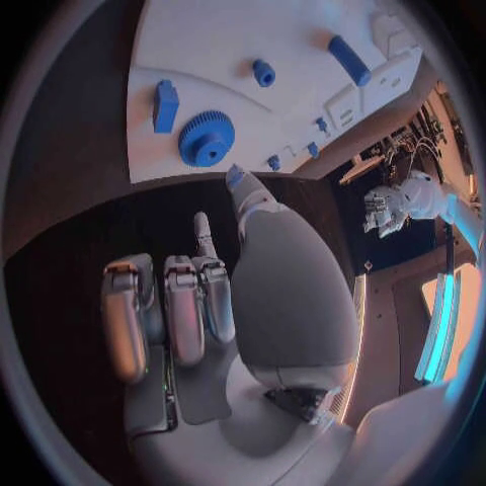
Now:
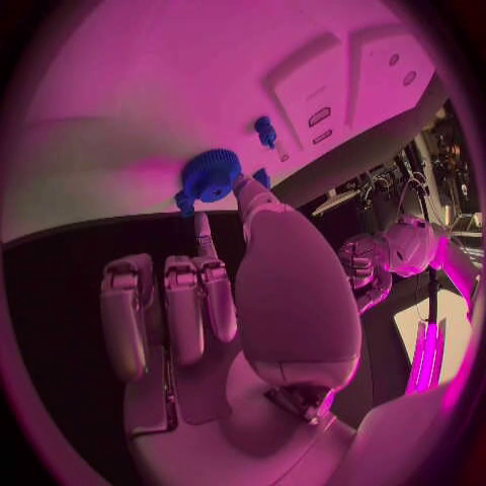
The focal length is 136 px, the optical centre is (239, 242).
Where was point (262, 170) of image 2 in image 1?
[313, 144]
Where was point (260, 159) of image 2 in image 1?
[314, 137]
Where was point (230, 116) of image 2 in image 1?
[308, 119]
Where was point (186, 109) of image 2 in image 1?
[296, 117]
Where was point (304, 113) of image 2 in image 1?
[338, 115]
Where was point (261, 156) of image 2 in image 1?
[314, 136]
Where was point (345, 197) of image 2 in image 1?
[371, 163]
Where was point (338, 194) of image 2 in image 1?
[364, 160]
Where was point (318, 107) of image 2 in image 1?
[345, 111]
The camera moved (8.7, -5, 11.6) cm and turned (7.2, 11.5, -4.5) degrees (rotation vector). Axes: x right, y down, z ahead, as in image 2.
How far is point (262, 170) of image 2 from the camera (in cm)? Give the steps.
Same point in image 1: (313, 144)
Lens distortion: too large to triangulate
Depth by eye ≈ 16.9 cm
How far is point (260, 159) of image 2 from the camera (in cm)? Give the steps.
Same point in image 1: (314, 137)
Lens distortion: too large to triangulate
Depth by eye ≈ 14.7 cm
